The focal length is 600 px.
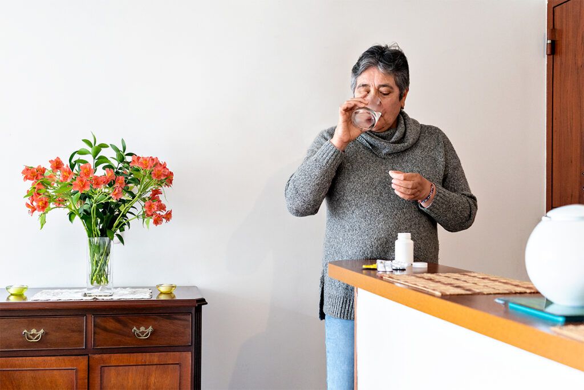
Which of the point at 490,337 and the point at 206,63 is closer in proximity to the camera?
the point at 490,337

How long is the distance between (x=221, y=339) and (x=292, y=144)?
859mm

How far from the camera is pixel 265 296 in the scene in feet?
8.21

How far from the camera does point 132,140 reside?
240 centimetres

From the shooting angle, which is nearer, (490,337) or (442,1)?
(490,337)

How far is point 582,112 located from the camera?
2.59m

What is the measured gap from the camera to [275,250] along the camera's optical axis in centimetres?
251

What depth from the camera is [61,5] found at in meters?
2.38

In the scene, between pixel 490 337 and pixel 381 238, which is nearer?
pixel 490 337

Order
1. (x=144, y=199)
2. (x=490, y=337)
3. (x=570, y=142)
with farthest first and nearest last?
(x=570, y=142), (x=144, y=199), (x=490, y=337)

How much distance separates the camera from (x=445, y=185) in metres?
1.81

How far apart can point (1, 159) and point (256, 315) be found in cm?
117

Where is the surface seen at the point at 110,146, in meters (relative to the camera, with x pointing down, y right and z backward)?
(-0.18, -0.68, -2.24)

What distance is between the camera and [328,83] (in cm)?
257

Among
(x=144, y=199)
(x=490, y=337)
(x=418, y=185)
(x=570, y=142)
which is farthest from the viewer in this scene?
(x=570, y=142)

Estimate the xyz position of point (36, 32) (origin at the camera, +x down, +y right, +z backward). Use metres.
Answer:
(-0.64, -1.00, -2.36)

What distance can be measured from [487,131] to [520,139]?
168mm

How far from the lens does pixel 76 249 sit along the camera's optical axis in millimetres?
2354

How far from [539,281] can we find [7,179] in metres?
2.07

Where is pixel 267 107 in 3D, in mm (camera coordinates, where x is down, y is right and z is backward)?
(-365, -102, -2516)

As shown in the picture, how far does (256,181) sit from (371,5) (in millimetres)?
920

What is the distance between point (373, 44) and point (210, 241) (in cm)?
110

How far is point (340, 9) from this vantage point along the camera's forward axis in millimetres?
2590
